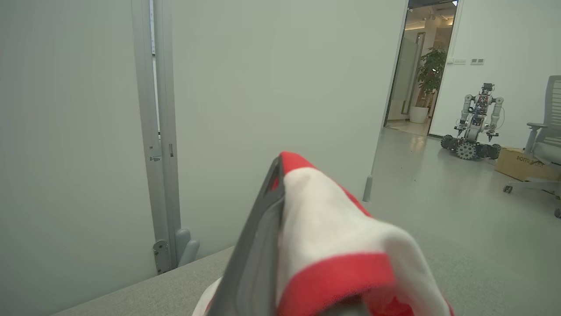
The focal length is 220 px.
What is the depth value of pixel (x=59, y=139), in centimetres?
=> Depth: 39.8 centimetres.
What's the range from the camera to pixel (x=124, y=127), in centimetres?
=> Somewhere near 46.1 centimetres.
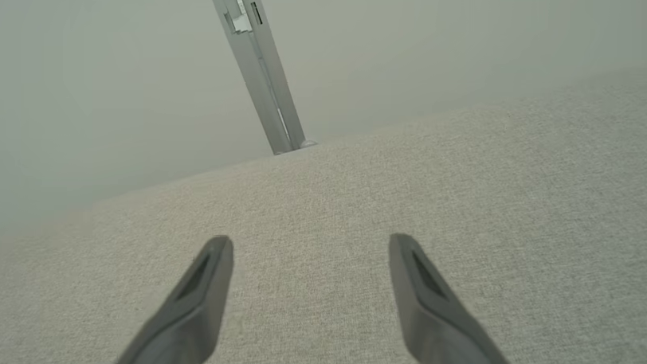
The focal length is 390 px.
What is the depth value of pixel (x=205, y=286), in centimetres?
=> Depth: 8.4 centimetres.
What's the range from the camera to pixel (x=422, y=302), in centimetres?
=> Somewhere near 8.3 centimetres.
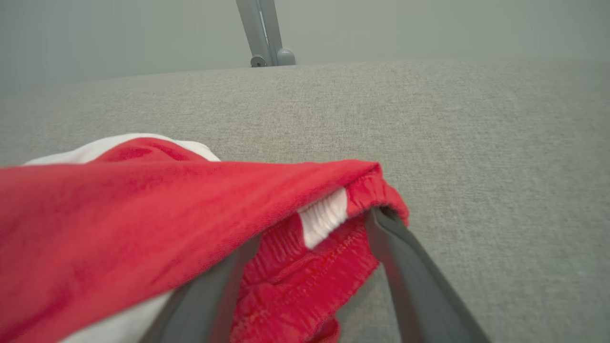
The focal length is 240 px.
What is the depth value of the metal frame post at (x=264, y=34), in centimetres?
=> Depth: 49.5 centimetres.
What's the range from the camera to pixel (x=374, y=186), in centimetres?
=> Somewhere near 9.7 centimetres.
